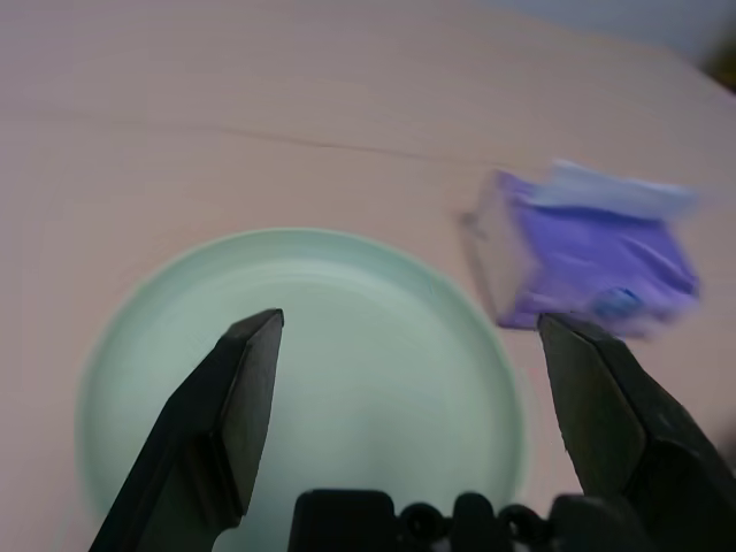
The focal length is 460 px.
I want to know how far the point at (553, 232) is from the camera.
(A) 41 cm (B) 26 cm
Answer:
(B) 26 cm
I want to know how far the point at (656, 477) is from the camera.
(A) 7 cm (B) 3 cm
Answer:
(A) 7 cm
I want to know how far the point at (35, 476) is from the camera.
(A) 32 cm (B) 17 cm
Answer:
(B) 17 cm
